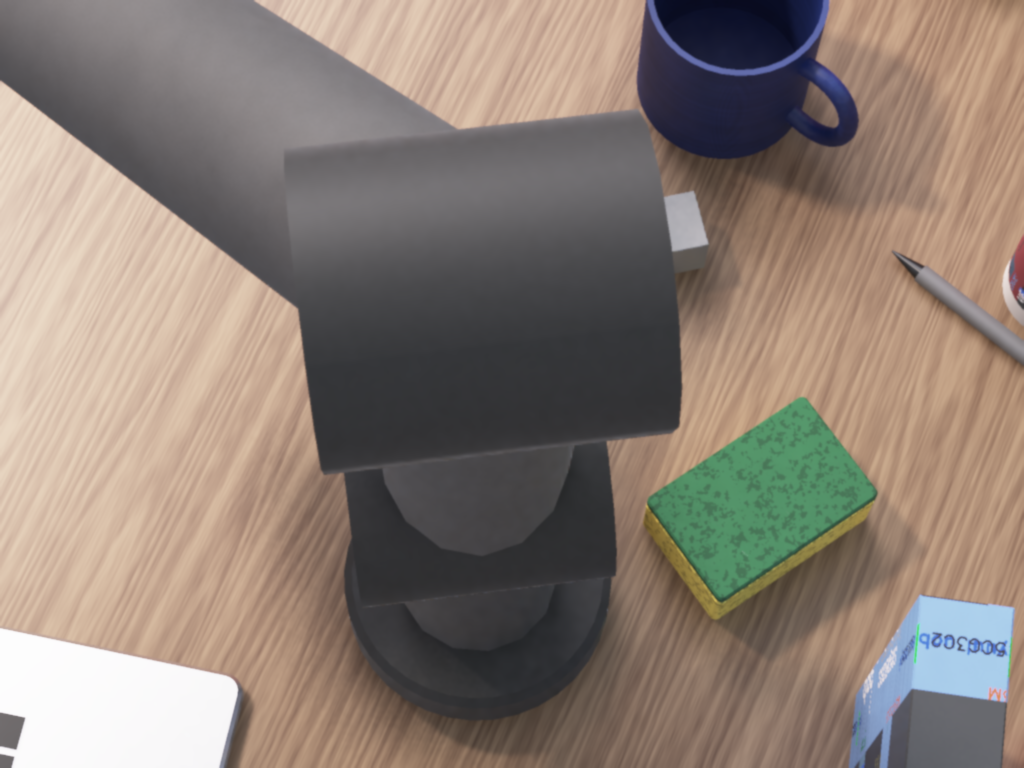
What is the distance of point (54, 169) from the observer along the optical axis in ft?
4.109

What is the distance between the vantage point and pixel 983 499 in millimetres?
1195

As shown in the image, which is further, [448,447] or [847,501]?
[847,501]

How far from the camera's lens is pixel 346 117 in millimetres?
729

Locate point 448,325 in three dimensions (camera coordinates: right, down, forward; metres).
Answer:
(-0.018, -0.016, 0.669)

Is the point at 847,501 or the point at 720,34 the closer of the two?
the point at 847,501

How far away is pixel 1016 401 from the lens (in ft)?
3.977

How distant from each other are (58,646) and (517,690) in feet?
0.725

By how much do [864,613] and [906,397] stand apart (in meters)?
0.114

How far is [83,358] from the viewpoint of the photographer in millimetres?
1217

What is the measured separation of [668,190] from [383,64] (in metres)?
0.165

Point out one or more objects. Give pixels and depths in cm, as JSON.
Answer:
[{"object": "mug", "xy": [731, 98], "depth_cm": 119.1}]

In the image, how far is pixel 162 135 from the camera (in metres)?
0.771

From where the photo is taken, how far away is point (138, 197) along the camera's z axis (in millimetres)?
1247

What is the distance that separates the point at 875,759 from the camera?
1053 millimetres

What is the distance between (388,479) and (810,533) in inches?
11.57

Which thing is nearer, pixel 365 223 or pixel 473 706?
pixel 365 223

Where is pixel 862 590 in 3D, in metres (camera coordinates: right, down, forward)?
(0.170, 0.100, 1.179)
